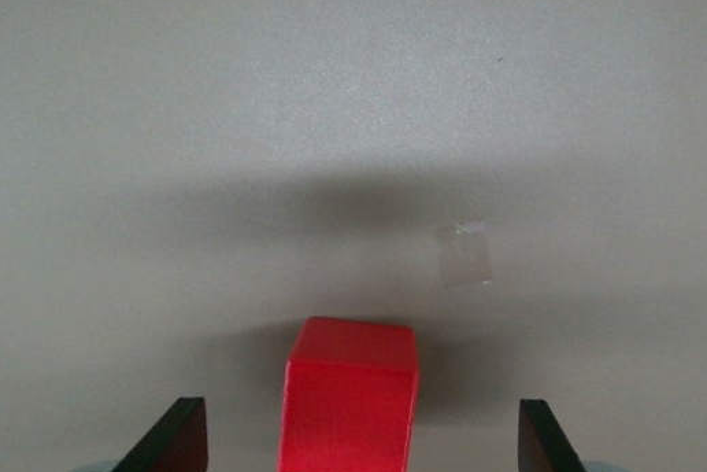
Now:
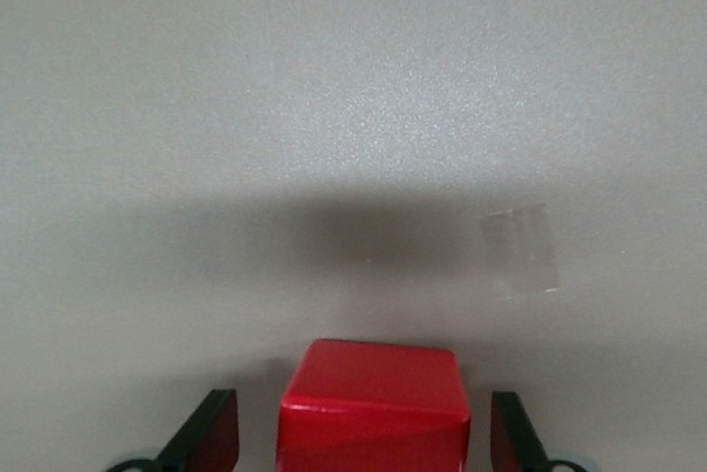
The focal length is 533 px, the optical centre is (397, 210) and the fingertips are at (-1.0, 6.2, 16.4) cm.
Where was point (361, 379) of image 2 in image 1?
[344, 347]
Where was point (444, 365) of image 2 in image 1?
[404, 338]
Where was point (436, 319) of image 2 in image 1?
[399, 303]
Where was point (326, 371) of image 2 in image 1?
[319, 341]
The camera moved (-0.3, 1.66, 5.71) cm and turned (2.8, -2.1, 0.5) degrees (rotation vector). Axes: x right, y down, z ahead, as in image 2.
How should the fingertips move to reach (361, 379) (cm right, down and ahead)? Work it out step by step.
Match in image 1: (344, 347)
Lens distortion: small
Without the rotation = (344, 347) rotated by (-2.8, 2.1, -0.5) degrees = (364, 375)
Parallax in y = 375 - 379 = -4 px, too small to triangulate
Estimated depth ~ 15.1 cm
Right of the camera = (x - centre x) * depth / focal length = (361 - 397) * 15.1 / 533 = -1.0 cm
Down from the camera = (y - centre y) * depth / focal length = (379 - 210) * 15.1 / 533 = 4.8 cm
From the fingertips = (right, down, depth) - fingertips = (-1.0, 4.8, 15.1) - (-1.0, 6.2, 16.4) = (0.0, -1.4, -1.3) cm
If I closed now, would that point be between the fingertips? maybe
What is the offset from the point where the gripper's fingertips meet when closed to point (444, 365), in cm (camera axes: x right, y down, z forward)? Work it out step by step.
Match in image 1: (404, 338)
Lens distortion: small
Without the rotation = (404, 338) rotated by (-2.8, 2.1, -0.5) degrees = (425, 366)
Parallax in x = 425 - 444 = -19 px
Pixels from centre = 425 - 397 = 28 px
Depth = (focal length * move right - pixels from centre * move ahead) / parallax = (533 * (-0.3) - 28 * 5.71) / (-19) = (-159.9 - 159.88) / (-19) = -319.78 / (-19) = 16.8 cm
Right of the camera = (x - centre x) * depth / focal length = (444 - 397) * 16.8 / 533 = 1.5 cm
Down from the camera = (y - centre y) * depth / focal length = (365 - 210) * 16.8 / 533 = 4.9 cm
From the fingertips = (right, down, depth) - fingertips = (1.5, 4.9, 16.8) - (-1.0, 6.2, 16.4) = (2.5, -1.3, 0.4) cm
If I closed now, would that point be between the fingertips? maybe
